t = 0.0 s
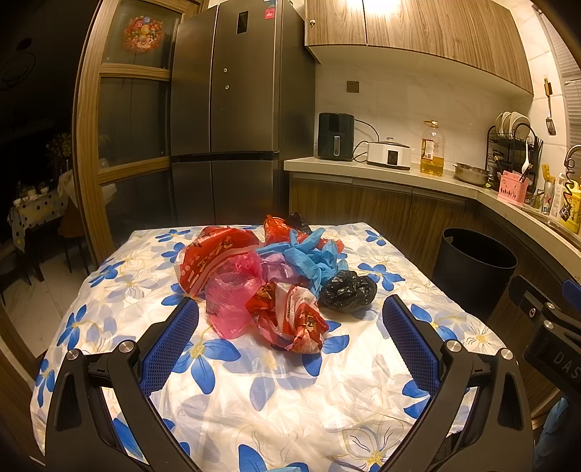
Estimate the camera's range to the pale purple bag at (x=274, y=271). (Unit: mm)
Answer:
345 millimeters
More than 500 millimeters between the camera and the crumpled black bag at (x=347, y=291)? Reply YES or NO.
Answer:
NO
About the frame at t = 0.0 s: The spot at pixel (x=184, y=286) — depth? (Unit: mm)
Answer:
298 millimeters
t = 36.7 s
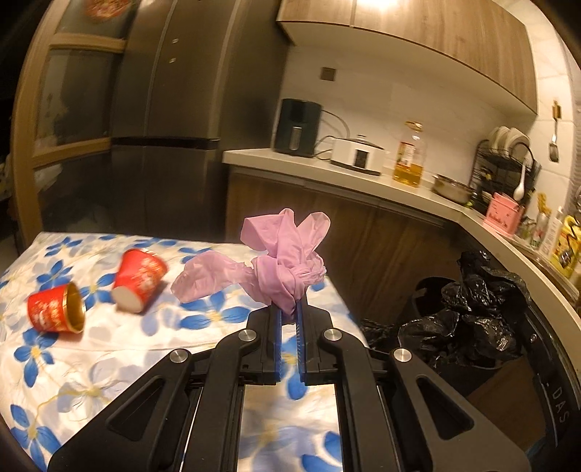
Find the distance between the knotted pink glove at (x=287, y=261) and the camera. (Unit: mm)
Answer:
114 millimeters
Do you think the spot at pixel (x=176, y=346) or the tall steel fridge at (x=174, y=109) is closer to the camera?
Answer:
the spot at pixel (x=176, y=346)
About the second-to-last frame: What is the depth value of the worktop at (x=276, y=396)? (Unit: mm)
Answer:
196 millimeters
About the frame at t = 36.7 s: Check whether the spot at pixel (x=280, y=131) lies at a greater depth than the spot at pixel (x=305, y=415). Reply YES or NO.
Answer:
YES
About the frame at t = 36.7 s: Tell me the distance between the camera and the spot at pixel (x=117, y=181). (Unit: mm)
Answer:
916 millimeters
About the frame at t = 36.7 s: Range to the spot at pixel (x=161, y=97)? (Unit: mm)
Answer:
682 millimeters
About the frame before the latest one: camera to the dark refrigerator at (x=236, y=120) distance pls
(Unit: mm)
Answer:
945 millimeters
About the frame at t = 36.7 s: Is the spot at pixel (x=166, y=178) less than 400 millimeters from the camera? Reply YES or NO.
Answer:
NO
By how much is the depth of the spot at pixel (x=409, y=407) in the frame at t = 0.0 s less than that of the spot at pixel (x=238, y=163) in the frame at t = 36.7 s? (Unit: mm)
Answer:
665 millimeters
